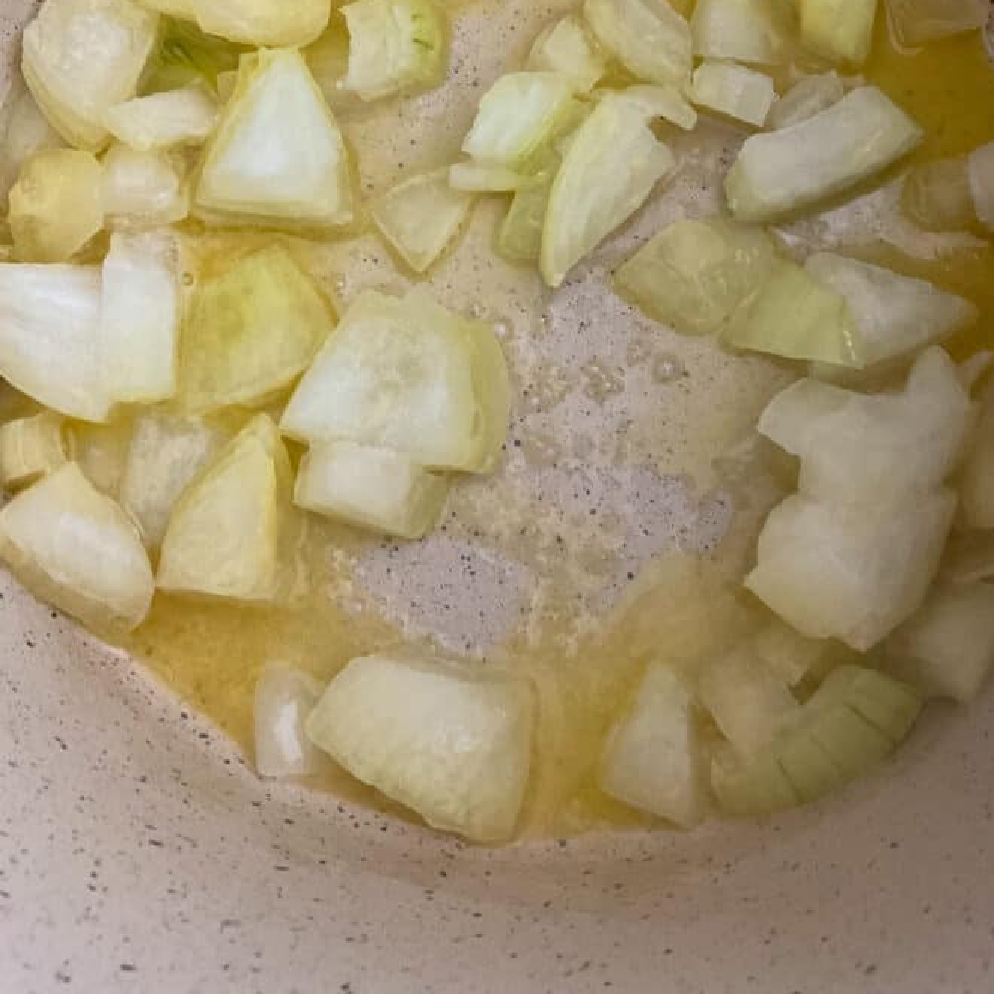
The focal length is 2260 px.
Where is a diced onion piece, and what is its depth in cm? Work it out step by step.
Location: (432, 738)
Edge pixels: (327, 687), (526, 783)
Span in the image = sqrt((526 - 327)**2 + (783 - 687)**2) = 221 px
Real span ~ 3.1 cm
Depth = focal length * real span / span in the image = 2260 * 3.1 / 221 = 31.7 cm
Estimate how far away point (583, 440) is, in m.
0.337
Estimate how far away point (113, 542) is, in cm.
32.2
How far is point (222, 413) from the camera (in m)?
0.333
